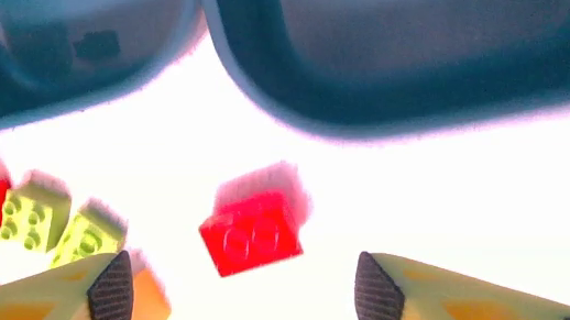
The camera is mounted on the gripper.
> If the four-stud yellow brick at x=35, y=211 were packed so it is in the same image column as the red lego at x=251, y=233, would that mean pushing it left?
no
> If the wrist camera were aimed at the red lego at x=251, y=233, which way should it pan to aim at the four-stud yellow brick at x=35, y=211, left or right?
left
